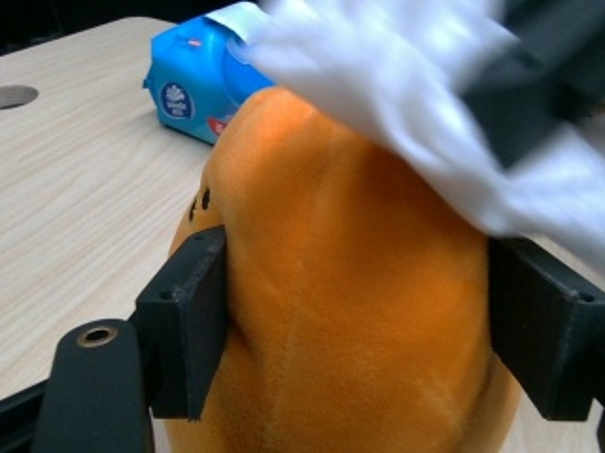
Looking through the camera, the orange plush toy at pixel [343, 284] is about 7 cm away.
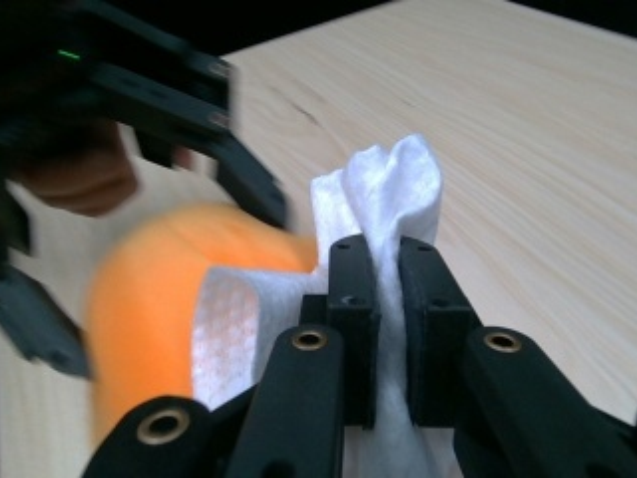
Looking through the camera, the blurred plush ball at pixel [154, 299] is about 10 cm away.
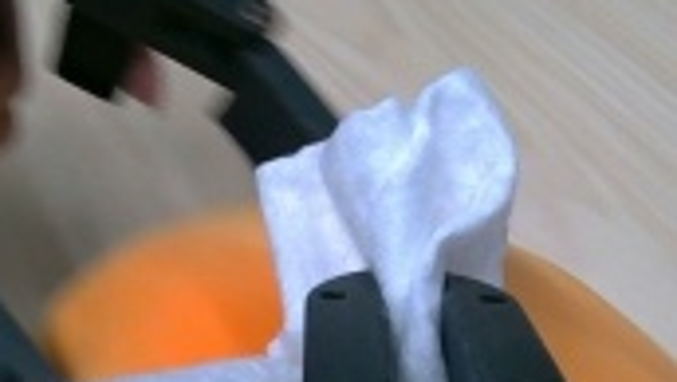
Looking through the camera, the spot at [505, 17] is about 34 cm away.
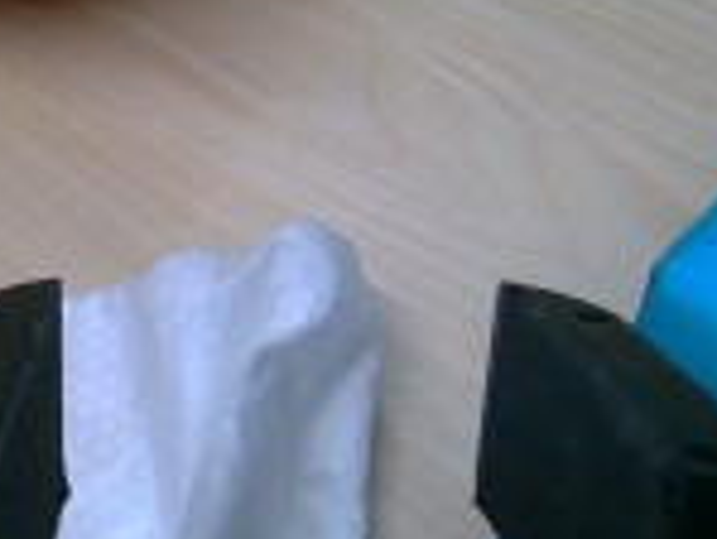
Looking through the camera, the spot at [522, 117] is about 22 cm away.
